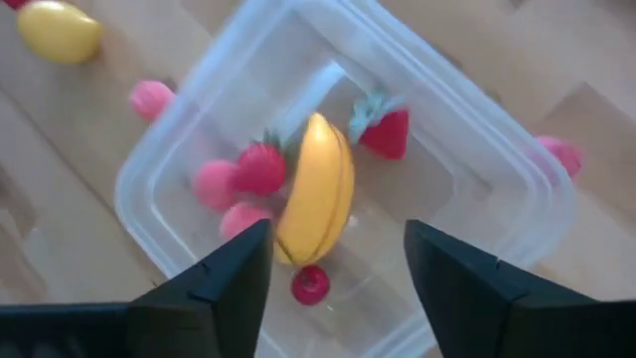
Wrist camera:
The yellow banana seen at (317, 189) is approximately 38 mm in width.
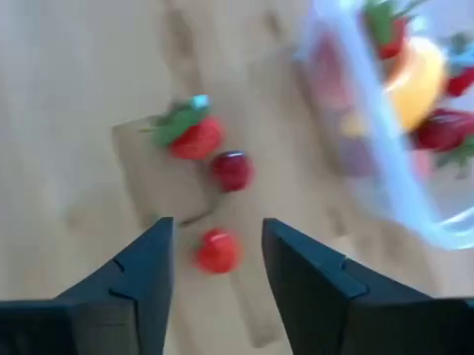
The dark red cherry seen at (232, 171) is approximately 23 mm in width.
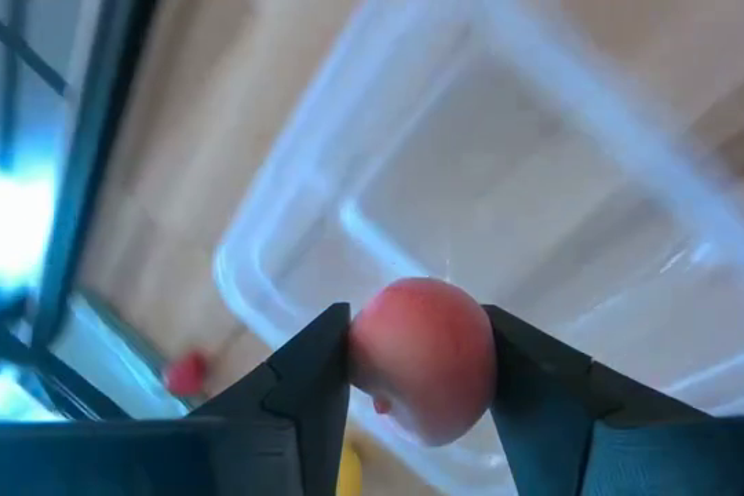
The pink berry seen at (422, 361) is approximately 32 mm in width.
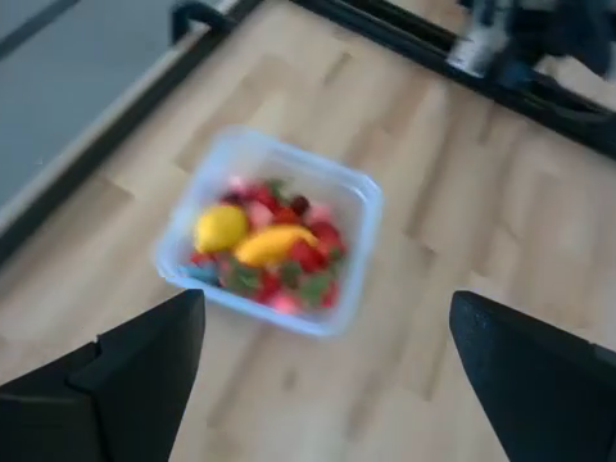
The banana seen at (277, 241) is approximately 39 mm in width.
